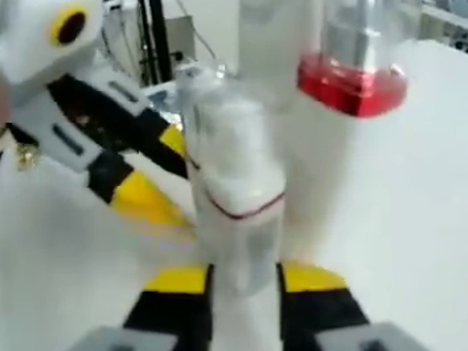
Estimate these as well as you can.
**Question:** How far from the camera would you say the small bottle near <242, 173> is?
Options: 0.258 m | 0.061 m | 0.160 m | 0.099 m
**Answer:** 0.099 m

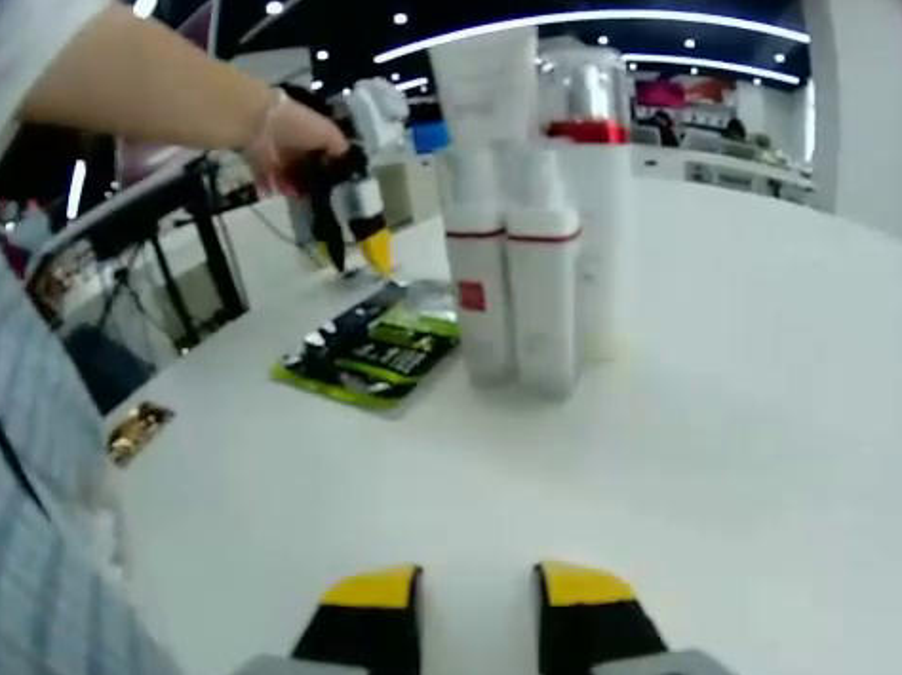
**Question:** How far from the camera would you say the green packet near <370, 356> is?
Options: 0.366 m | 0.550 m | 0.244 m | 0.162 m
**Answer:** 0.244 m

